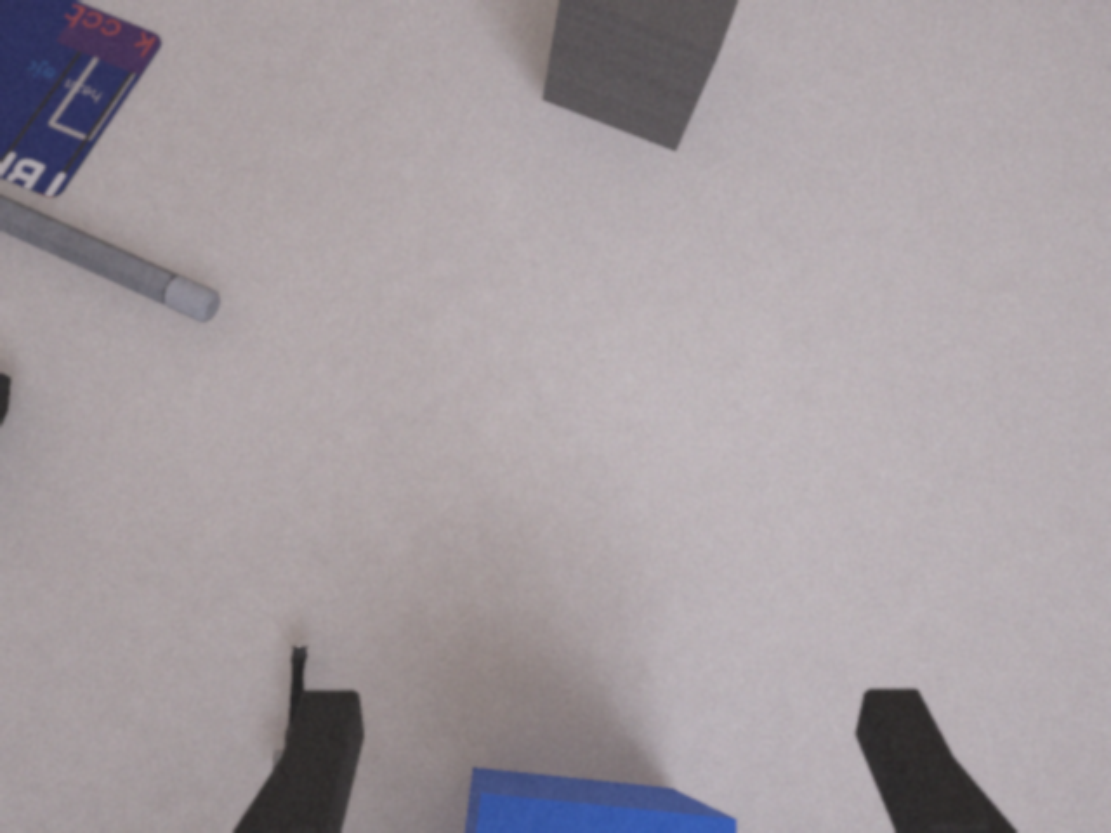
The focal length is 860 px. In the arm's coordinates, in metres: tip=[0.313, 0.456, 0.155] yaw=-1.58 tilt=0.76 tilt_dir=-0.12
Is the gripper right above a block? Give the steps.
Block: at (636, 61)
Spot straight below the gripper: (554, 700)
Offset right in the picture ≈ 0.017 m
Offset up in the picture ≈ 0.150 m
Picture right, in the arm's axes = (cos(yaw), sin(yaw)) = (cos(-1.58), sin(-1.58)) = (-0.009, -1.000)
Picture up, in the arm's axes = (-sin(yaw), cos(yaw)) = (1.000, -0.009)
Move = offset right * picture right + offset up * picture up = 0.017 * (-0.009, -1.000) + 0.150 * (1.000, -0.009) = (0.150, -0.018) m
New position = tip + move = (0.313, 0.456) + (0.150, -0.018) = (0.463, 0.438) m
Distance to move = sqrt(0.150^2 + (-0.018)^2) = 0.151 m
Lined up (within 0.02 m)? 0.151 >= 0.02, so no
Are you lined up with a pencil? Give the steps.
Pencil: at (108, 261)
Spot straight below the gripper: (554, 700)
Offset right in the picture ≈ -0.106 m
Offset up in the picture ≈ 0.098 m
Picture right, in the arm's axes = (cos(yaw), sin(yaw)) = (cos(-1.58), sin(-1.58)) = (-0.009, -1.000)
Picture up, in the arm's axes = (-sin(yaw), cos(yaw)) = (1.000, -0.009)
Move = offset right * picture right + offset up * picture up = -0.106 * (-0.009, -1.000) + 0.098 * (1.000, -0.009) = (0.099, 0.105) m
New position = tip + move = (0.313, 0.456) + (0.099, 0.105) = (0.412, 0.561) m
Distance to move = sqrt(0.099^2 + 0.105^2) = 0.144 m
Lined up (within 0.02 m)? 0.144 >= 0.02, so no
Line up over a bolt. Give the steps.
Bolt: at (294, 691)
Spot straight below the gripper: (554, 700)
Offset right in the picture ≈ -0.056 m
Offset up in the picture ≈ 0.002 m
Picture right, in the arm's axes = (cos(yaw), sin(yaw)) = (cos(-1.58), sin(-1.58)) = (-0.009, -1.000)
Picture up, in the arm's axes = (-sin(yaw), cos(yaw)) = (1.000, -0.009)
Move = offset right * picture right + offset up * picture up = -0.056 * (-0.009, -1.000) + 0.002 * (1.000, -0.009) = (0.003, 0.056) m
New position = tip + move = (0.313, 0.456) + (0.003, 0.056) = (0.316, 0.512) m
Distance to move = sqrt(0.003^2 + 0.056^2) = 0.056 m
Lined up to begin with (within 0.02 m)? 0.056 >= 0.02, so no
